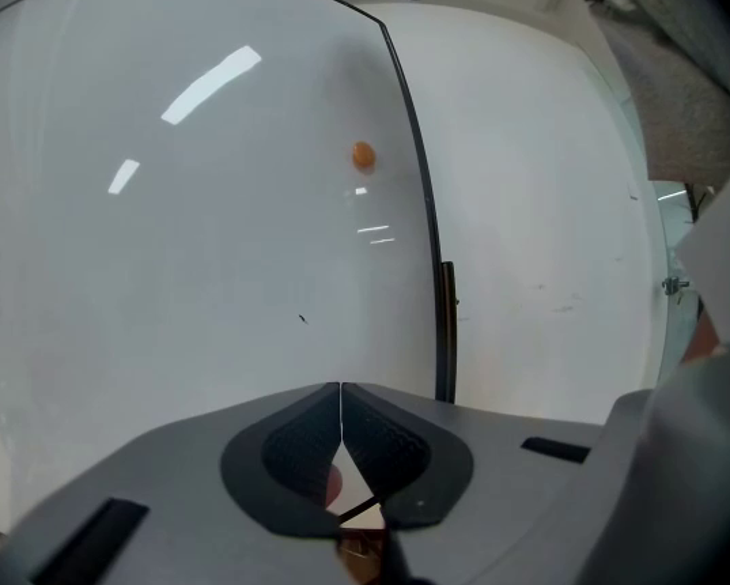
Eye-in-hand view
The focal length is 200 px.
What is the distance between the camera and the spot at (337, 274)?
19.5 centimeters.
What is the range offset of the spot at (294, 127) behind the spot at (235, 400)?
Looks like 2.5 centimeters.
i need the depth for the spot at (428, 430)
Roughly 6.3 centimeters from the viewpoint.
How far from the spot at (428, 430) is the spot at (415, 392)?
~22.6 centimeters
